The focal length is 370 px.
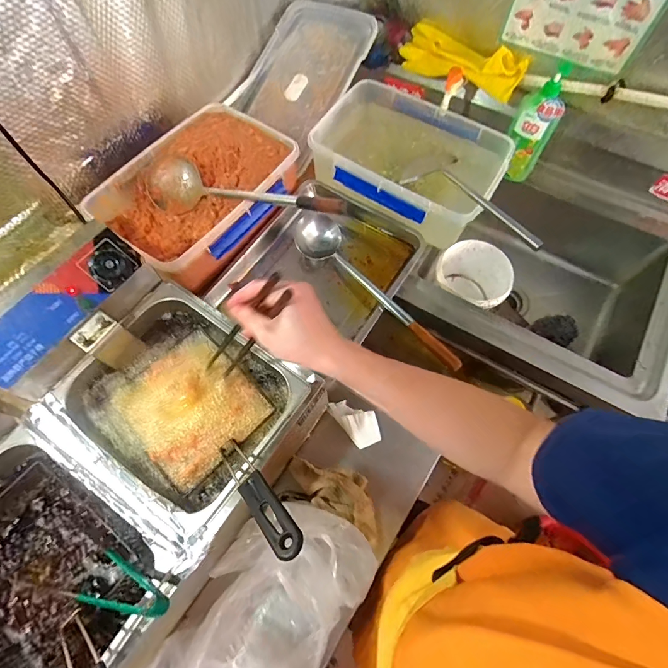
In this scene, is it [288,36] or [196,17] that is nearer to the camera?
[196,17]

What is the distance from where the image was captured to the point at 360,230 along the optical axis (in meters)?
0.900

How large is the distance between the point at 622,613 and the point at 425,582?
0.295m

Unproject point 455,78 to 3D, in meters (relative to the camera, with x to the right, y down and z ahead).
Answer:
(0.271, -0.568, 0.827)

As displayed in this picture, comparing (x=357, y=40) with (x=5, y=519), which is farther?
(x=357, y=40)

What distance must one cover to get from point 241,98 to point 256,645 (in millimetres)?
1152

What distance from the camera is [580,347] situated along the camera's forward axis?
1.037m

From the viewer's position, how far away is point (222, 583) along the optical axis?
61.4 centimetres

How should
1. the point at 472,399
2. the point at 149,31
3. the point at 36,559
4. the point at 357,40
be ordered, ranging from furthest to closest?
the point at 357,40 → the point at 149,31 → the point at 36,559 → the point at 472,399

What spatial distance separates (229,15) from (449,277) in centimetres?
83.9

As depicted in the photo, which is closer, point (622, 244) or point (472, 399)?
point (472, 399)

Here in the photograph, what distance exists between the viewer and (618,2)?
2.101 ft

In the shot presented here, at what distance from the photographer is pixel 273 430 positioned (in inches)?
21.54

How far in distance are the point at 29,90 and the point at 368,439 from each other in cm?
83.8

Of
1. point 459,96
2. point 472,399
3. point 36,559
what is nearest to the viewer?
point 472,399

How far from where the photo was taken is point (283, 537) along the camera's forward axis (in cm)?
39.7

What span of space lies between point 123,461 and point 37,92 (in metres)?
0.631

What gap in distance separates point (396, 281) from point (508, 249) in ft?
1.567

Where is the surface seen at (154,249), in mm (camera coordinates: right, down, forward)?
(-367, -174, 762)

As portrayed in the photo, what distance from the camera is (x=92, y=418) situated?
57.5 cm

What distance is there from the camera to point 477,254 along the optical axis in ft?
3.291

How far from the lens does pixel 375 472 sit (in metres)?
0.699

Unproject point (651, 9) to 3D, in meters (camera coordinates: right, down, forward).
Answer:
(0.527, -0.540, 0.618)
